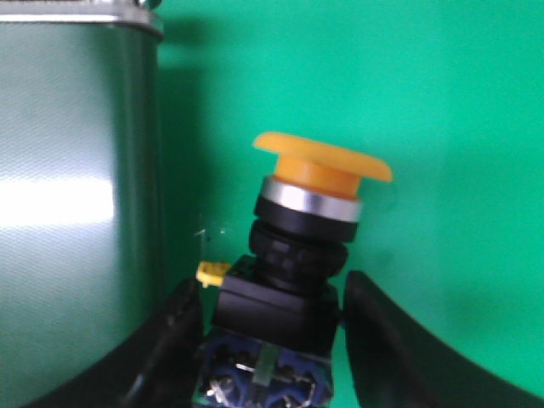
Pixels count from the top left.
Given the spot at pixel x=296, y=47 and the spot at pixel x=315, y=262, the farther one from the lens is the spot at pixel x=296, y=47.
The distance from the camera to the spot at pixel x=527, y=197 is 0.17 meters.
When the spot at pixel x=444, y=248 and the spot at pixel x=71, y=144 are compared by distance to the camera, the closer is the spot at pixel x=71, y=144.
